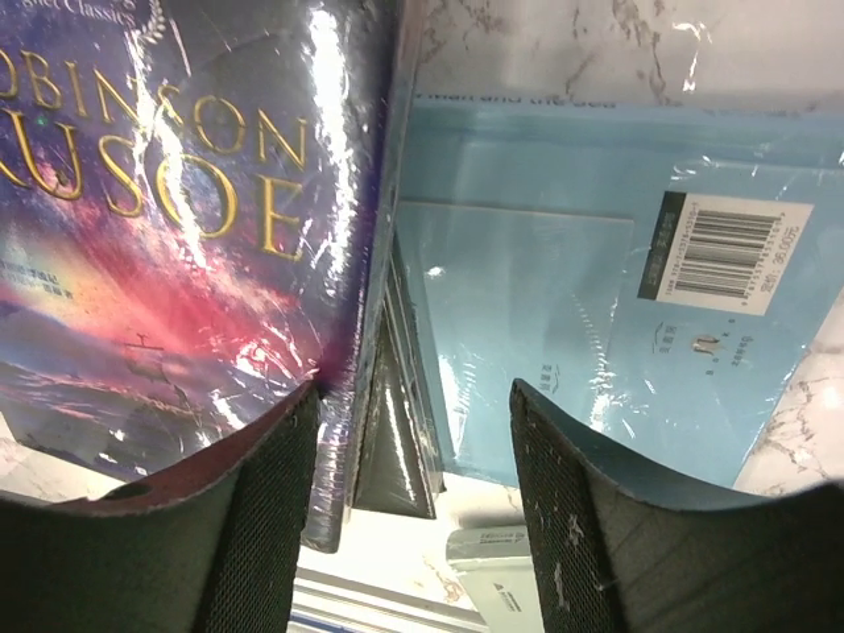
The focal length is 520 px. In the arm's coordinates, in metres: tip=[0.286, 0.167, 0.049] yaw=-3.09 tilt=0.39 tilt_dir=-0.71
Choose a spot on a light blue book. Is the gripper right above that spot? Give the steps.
Light blue book: at (640, 263)
Where the gripper would land: (438, 332)
Offset right in the image ≈ 0.056 m
Offset up in the image ≈ 0.035 m
Image right, in the arm's axes = (cos(yaw), sin(yaw)) = (cos(-3.09), sin(-3.09)) = (-0.999, -0.052)
Image up, in the arm's axes = (-sin(yaw), cos(yaw)) = (0.052, -0.999)
Move = offset right · image right + offset up · image up = 0.056 · (-0.999, -0.052) + 0.035 · (0.052, -0.999) = (-0.054, -0.038) m
New position = tip + move = (0.286, 0.167) + (-0.054, -0.038) = (0.232, 0.129) m
Length of the move = √((-0.054)² + (-0.038)²) = 0.066 m
Lined up (within 0.02 m)? 0.066 ≥ 0.02, so no
